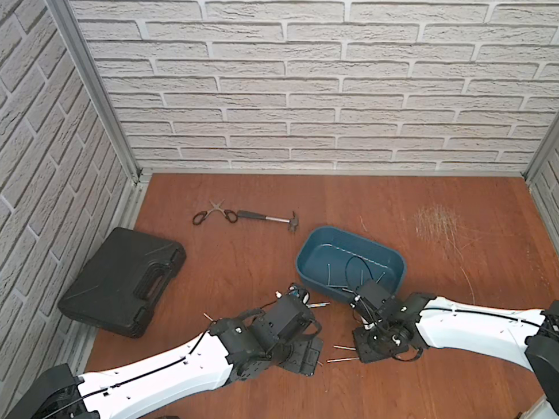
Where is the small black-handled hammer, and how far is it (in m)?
(293, 222), 1.100 m
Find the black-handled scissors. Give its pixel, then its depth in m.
(199, 217), 1.122 m
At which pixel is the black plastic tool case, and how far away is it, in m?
(116, 293), 0.915 m
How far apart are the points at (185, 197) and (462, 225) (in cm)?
76.8
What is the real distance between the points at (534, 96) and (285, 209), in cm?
71.0
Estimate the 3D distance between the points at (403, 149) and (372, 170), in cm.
11.4
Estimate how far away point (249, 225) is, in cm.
111.0
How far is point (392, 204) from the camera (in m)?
1.161
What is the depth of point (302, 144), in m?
1.197
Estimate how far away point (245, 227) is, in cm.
111.0
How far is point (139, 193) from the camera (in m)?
1.198
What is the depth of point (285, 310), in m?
0.634
